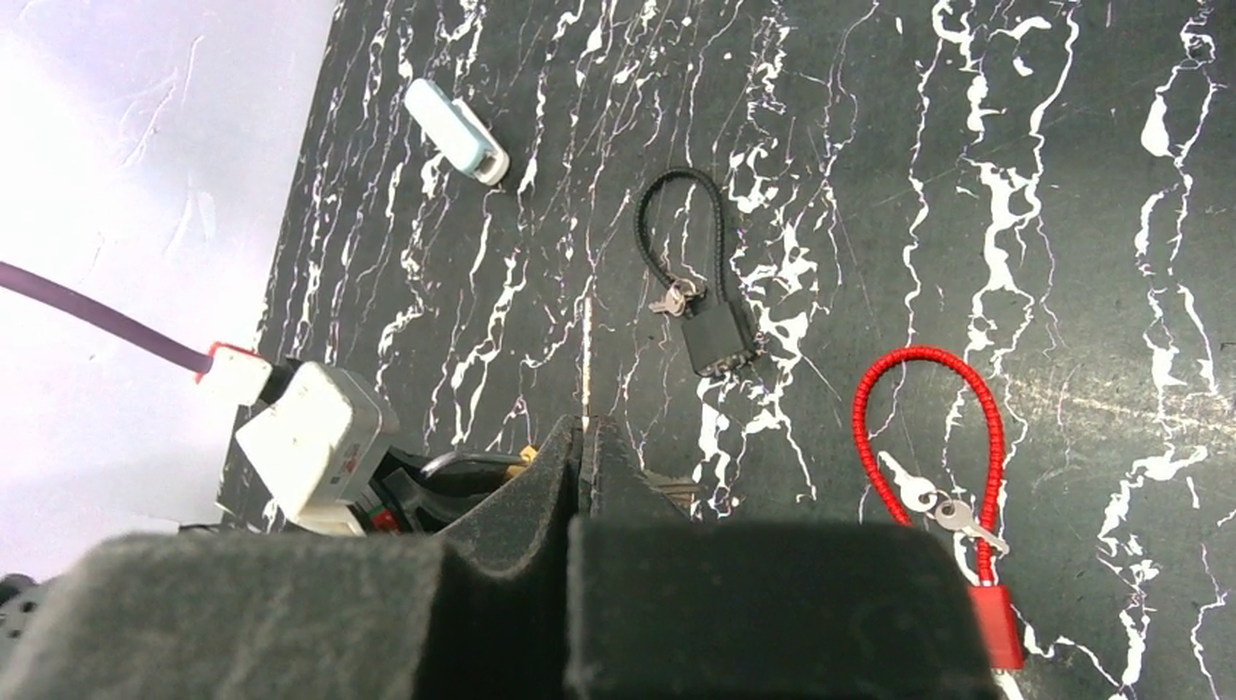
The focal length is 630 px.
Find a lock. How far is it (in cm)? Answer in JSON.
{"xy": [719, 336], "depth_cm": 34.3}
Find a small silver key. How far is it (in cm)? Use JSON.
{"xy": [955, 514], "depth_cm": 27.5}
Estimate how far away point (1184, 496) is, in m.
0.236
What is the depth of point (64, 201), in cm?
59.3
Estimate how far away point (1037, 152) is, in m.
0.286
